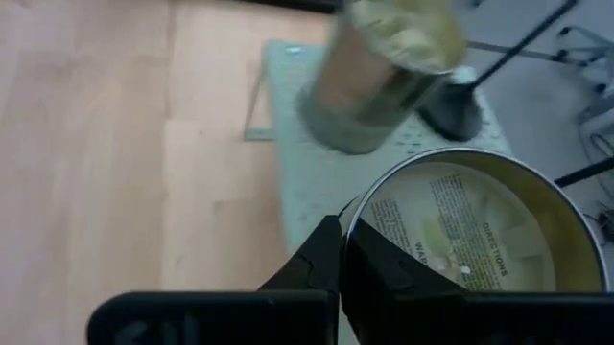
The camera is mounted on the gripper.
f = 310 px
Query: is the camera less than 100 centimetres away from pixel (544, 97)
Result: No.
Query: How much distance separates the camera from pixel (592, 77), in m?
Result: Roughly 2.526 metres.
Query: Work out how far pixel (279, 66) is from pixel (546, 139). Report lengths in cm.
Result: Roughly 237.2 centimetres.
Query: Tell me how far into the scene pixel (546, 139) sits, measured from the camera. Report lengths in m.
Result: Roughly 2.009 metres.
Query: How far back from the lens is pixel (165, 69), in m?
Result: Roughly 0.369 metres.
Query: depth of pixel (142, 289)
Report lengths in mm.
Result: Roughly 268 millimetres.
